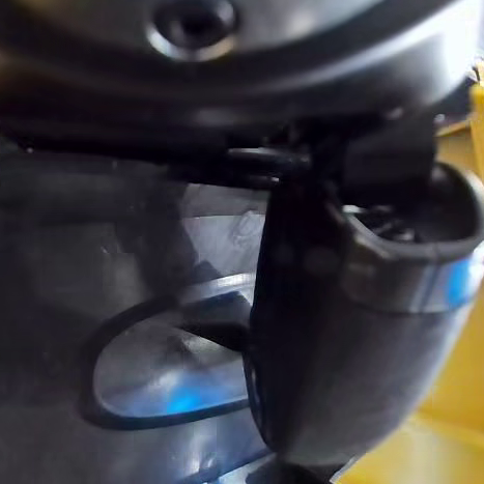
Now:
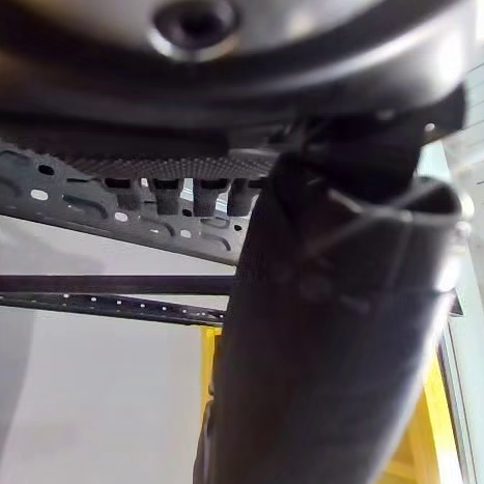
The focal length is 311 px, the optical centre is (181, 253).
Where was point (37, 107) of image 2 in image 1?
on the gripper
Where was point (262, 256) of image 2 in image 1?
on the gripper
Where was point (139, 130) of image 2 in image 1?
on the gripper
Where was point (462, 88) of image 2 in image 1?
on the gripper
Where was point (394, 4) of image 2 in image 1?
on the gripper
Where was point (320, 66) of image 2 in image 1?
on the gripper
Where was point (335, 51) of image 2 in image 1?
on the gripper
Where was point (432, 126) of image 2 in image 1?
on the gripper
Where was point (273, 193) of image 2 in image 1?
on the gripper
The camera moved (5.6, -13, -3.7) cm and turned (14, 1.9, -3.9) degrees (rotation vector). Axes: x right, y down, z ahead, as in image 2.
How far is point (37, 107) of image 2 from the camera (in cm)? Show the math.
In image 1: it moves with the camera, so can't triangulate
Depth by eye ≈ 4.7 cm
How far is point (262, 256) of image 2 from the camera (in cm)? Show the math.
In image 1: it moves with the camera, so can't triangulate
Depth by eye ≈ 6.5 cm
